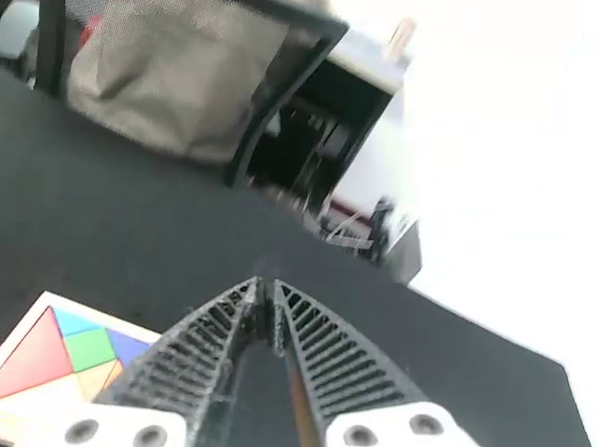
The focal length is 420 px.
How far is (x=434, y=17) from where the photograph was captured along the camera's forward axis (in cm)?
149.7

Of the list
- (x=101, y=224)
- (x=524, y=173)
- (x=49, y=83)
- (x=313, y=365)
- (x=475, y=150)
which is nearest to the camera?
(x=313, y=365)

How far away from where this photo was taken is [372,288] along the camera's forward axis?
572 mm

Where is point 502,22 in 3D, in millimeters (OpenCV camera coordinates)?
(686, -635, 1387)

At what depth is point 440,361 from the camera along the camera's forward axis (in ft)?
1.71

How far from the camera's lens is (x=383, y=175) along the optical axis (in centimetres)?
185.7

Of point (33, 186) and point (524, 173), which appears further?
point (524, 173)

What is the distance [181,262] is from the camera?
1.553 feet

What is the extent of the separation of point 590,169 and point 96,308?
49.10 inches

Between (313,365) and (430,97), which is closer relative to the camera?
(313,365)

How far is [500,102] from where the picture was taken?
143.2cm

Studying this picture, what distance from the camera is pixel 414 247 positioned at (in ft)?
5.22

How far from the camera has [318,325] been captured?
10.5cm

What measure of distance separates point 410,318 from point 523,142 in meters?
1.06

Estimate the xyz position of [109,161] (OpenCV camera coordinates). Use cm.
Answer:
(-23.8, -7.2, 55.0)

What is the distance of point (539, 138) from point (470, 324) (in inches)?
37.98

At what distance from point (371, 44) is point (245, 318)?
1.73 metres

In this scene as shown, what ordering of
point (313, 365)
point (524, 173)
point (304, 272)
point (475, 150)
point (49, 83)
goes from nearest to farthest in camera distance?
point (313, 365)
point (304, 272)
point (49, 83)
point (524, 173)
point (475, 150)

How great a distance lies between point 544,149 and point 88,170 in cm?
128.2

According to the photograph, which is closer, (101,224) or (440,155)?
(101,224)

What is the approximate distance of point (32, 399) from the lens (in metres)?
0.32

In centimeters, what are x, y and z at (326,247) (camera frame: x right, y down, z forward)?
(4.8, 4.3, 59.5)

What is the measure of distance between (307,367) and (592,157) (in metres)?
1.34
